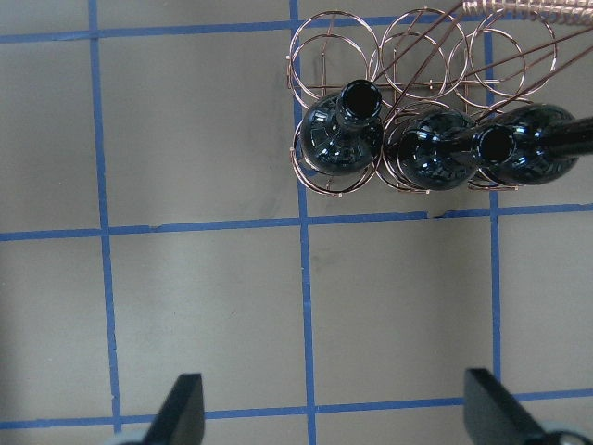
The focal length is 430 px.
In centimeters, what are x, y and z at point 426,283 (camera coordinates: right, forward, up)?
(15.6, 53.5, -8.0)

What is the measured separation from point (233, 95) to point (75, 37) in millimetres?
201

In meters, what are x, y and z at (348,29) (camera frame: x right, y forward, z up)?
(0.057, 0.522, 0.232)

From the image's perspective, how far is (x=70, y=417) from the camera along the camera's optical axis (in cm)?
53.7

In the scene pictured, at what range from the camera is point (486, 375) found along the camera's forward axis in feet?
0.45

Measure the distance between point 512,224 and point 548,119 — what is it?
21.9cm

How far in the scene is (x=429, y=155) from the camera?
35.2cm

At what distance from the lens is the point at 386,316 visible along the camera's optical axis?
53.7cm

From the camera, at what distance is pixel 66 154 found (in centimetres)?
52.0

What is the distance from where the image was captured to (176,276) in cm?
53.0

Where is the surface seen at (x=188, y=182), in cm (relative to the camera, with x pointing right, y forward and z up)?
(-13.9, 52.5, 4.6)

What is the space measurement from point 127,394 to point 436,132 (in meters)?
0.48

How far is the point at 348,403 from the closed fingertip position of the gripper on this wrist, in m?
0.42

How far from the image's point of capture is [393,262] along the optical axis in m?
0.53

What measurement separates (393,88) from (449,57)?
7.5 cm

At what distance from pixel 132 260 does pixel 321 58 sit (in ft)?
1.11

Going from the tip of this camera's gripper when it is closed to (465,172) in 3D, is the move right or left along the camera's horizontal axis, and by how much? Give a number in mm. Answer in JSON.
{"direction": "right", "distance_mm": 124}

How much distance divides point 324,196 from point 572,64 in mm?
345

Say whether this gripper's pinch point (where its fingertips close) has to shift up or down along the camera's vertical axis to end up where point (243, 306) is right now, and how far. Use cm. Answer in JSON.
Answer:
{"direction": "down", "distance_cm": 4.8}

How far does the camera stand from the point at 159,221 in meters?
0.53

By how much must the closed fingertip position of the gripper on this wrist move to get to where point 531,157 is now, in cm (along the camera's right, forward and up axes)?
(18.2, 20.0, 11.2)

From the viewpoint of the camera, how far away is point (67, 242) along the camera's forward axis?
1.725 feet
